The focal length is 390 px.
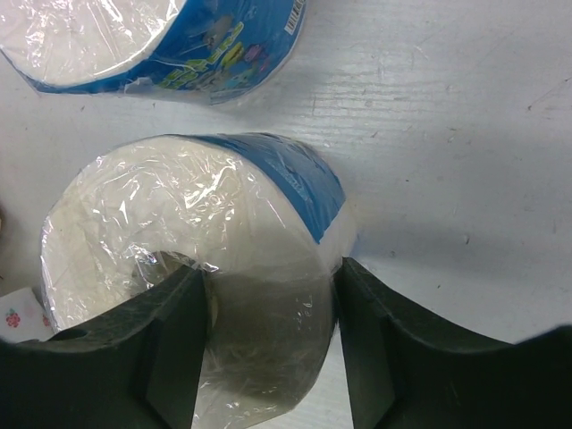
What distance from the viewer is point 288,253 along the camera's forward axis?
0.12 metres

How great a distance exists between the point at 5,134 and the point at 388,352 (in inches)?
12.31

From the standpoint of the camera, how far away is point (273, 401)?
0.13 meters

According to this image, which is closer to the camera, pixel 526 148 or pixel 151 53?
pixel 151 53

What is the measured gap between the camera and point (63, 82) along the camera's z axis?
0.419 feet

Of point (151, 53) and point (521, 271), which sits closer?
point (151, 53)

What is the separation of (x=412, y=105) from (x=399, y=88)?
0.01 metres

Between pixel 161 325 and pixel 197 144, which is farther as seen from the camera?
pixel 197 144

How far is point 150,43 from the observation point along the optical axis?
0.385 ft

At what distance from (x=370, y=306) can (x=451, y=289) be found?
0.13 m

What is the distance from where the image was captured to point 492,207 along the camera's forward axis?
0.19 metres

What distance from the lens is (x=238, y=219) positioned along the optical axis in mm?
118

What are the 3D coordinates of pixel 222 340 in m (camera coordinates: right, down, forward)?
(-0.021, 0.041, 0.126)

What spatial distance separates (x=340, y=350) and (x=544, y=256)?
5.47 inches

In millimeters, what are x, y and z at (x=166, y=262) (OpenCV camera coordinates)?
(-40, 16, 128)

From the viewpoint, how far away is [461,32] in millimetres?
182

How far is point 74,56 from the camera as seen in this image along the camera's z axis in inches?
4.88
